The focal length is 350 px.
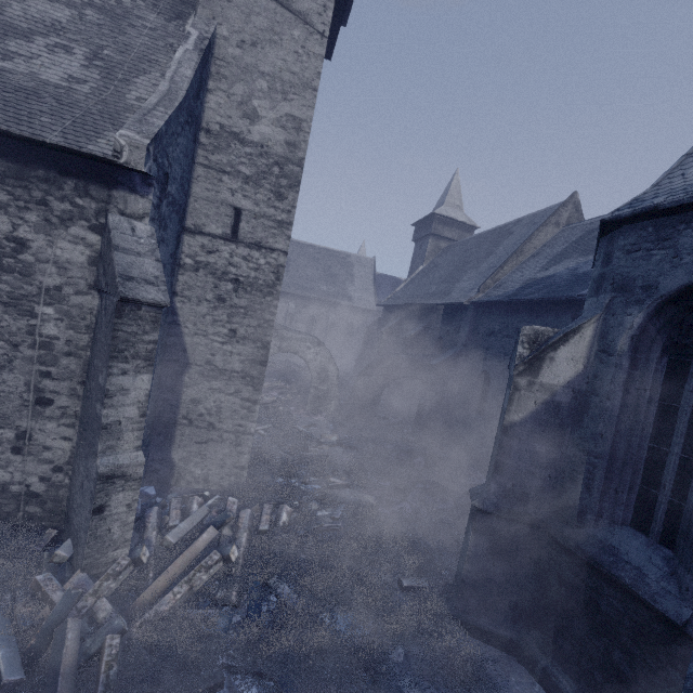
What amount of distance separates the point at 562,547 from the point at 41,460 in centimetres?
894

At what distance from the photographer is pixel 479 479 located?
13.5 m

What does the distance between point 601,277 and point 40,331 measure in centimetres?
962

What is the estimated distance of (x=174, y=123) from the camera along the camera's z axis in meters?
6.54

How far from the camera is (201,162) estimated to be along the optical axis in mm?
8336

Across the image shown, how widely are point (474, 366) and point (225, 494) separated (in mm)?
12022

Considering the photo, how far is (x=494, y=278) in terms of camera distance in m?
16.7

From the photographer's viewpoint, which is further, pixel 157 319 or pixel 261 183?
pixel 261 183

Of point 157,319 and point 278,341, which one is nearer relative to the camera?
point 157,319

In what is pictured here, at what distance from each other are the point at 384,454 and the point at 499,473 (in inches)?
310

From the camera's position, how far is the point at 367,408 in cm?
1759

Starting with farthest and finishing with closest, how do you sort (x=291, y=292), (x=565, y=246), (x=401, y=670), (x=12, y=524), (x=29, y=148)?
(x=291, y=292), (x=565, y=246), (x=12, y=524), (x=29, y=148), (x=401, y=670)

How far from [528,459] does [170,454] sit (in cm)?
830

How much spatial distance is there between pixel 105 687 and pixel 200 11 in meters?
12.3

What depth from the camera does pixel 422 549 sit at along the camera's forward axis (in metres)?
8.34

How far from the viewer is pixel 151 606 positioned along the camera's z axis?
5.17m

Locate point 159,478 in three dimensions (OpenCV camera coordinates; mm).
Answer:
(-4831, 3402, 8961)

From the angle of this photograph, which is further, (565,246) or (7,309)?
(565,246)

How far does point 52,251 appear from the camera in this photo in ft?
19.2

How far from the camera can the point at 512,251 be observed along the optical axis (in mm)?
17469

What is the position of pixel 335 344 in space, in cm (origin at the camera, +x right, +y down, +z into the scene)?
(-122, -17, 3725)

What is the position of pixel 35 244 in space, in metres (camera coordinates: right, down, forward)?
(-5.22, -1.71, 5.80)

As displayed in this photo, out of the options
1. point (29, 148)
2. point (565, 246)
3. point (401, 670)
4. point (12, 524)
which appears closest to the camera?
point (401, 670)
